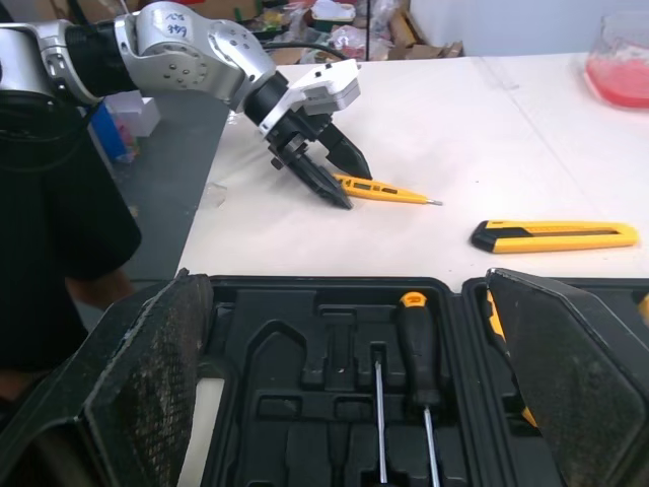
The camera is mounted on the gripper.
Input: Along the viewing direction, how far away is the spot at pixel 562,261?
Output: 33.6cm
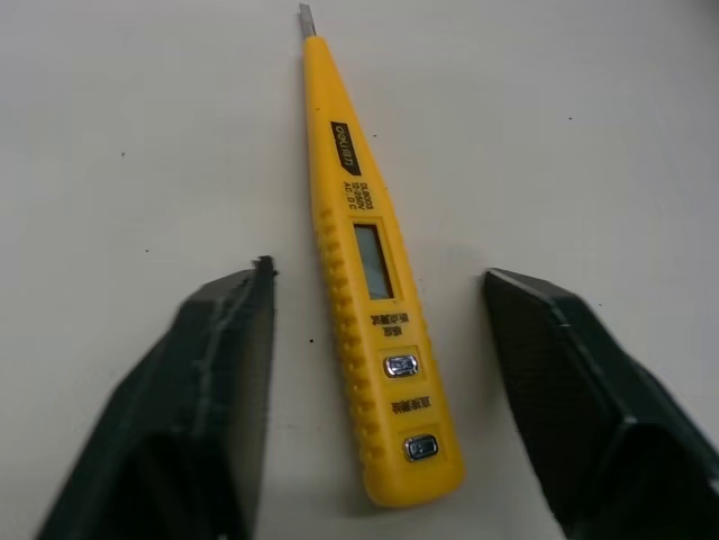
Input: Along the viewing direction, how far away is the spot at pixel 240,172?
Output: 10.7cm
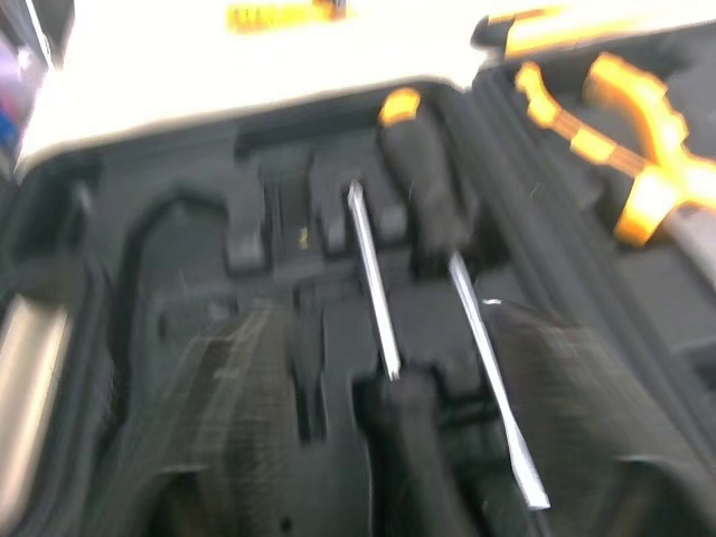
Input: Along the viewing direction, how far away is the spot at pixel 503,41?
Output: 24.7cm
